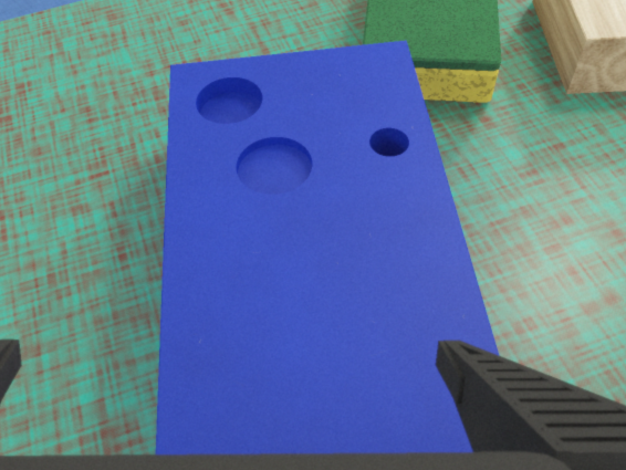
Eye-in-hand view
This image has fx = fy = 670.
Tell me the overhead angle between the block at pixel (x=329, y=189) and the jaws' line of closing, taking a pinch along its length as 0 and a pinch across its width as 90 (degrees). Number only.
88
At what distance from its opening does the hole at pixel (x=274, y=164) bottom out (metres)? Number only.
0.004
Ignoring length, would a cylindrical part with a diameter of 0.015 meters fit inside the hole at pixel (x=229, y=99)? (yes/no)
Yes
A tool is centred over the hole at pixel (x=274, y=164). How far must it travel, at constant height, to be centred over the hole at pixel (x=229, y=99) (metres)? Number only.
0.040
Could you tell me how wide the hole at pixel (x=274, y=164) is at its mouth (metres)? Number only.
0.028
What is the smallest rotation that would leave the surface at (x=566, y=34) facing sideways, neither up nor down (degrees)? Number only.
0
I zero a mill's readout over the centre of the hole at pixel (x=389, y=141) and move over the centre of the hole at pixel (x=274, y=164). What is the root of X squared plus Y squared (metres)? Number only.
0.043
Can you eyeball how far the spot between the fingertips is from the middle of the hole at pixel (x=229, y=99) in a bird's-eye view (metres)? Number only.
0.135
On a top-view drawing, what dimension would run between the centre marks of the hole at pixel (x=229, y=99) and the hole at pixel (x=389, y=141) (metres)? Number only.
0.066
